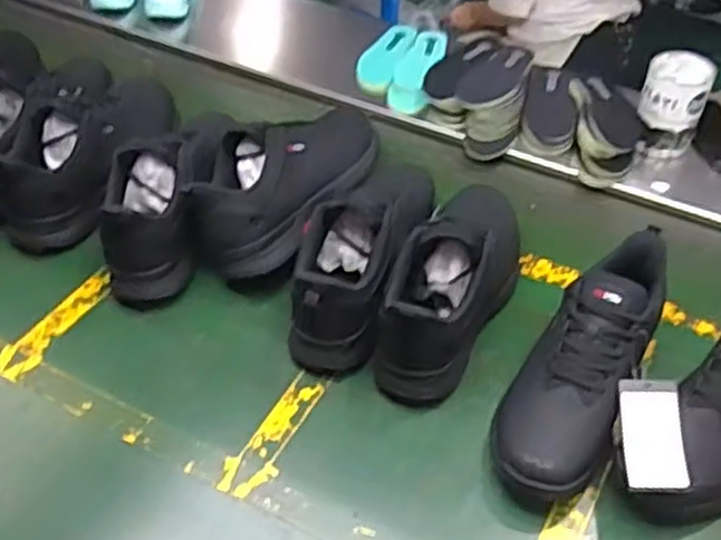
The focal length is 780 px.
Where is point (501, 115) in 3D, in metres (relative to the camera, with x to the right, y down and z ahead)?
(0.200, -0.218, 1.115)

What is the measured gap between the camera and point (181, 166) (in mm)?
912

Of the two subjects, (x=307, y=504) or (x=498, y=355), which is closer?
(x=307, y=504)

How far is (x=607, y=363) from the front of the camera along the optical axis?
0.742 meters

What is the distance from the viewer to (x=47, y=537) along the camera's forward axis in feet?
2.431

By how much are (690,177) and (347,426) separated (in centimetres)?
63.6

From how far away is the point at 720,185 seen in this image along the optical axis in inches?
43.01

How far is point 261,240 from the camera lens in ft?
2.963

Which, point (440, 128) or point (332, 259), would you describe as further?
point (440, 128)

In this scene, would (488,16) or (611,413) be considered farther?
(488,16)

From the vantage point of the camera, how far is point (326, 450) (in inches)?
31.34

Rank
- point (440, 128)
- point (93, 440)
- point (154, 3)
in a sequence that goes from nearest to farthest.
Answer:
point (93, 440)
point (440, 128)
point (154, 3)

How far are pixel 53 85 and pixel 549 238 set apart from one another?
2.247 ft

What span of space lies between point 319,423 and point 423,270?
0.198 metres

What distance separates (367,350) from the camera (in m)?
0.851

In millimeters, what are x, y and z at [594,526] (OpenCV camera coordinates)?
(225, 246, 731)

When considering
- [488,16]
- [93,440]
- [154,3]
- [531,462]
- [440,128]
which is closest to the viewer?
[531,462]

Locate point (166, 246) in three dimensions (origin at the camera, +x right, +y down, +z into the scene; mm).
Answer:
(-219, -27, 899)

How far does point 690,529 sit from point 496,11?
159.5 cm

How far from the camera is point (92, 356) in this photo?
87.9 cm

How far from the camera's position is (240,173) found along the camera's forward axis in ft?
3.112

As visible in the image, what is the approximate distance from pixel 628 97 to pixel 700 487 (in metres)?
0.616

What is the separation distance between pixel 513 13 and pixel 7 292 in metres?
1.484
